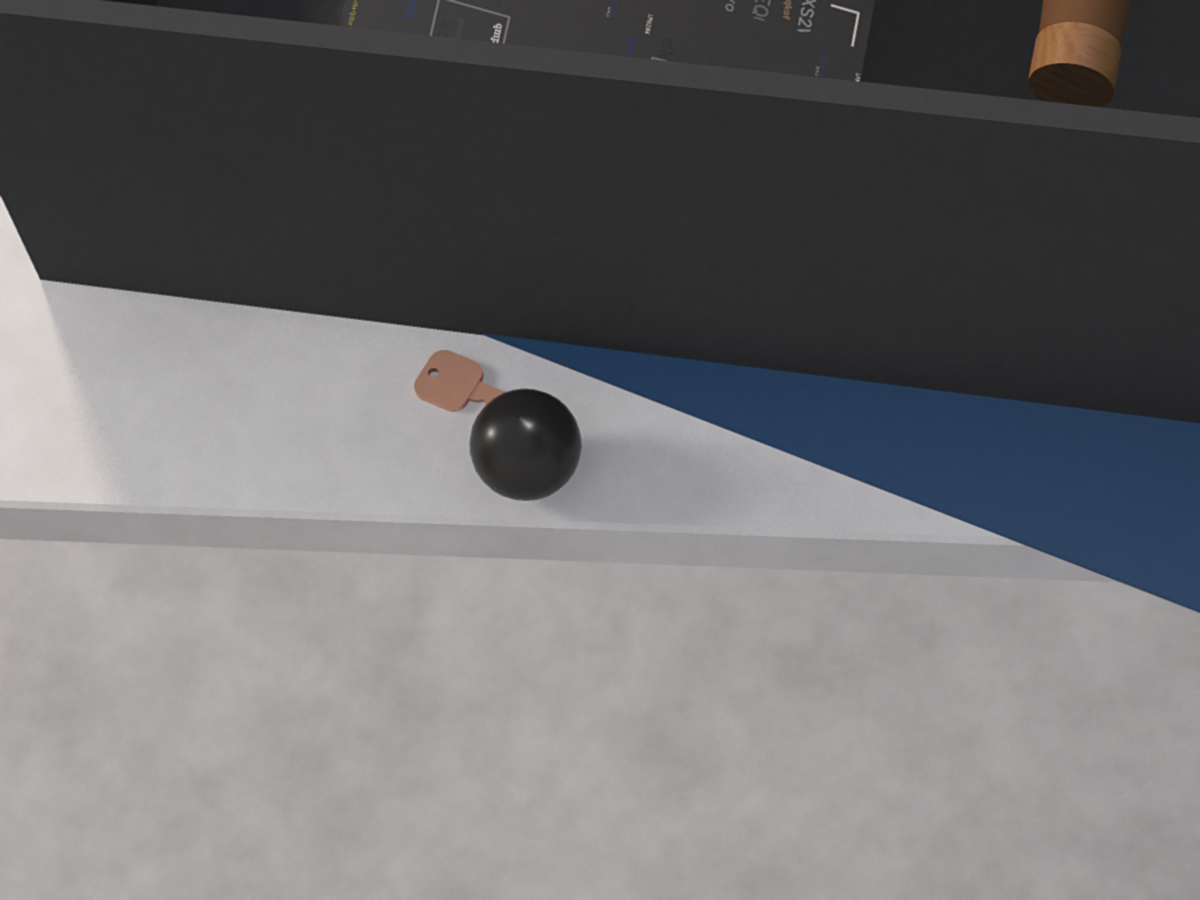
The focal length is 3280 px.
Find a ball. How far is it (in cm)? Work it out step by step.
Position in the image: (525, 444)
Opposite edges: (486, 405), (564, 483)
Span in pixels = sqrt((564 - 486)^2 + (483 - 405)^2) = 110 px
Actual span: about 3.9 cm
Depth = focal length * actual span / span in pixels = 3280 * 3.9 / 110 = 116.3 cm
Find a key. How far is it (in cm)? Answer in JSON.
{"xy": [453, 382], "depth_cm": 119.9}
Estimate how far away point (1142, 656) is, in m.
1.85
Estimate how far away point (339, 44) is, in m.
1.07
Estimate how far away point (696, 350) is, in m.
1.19
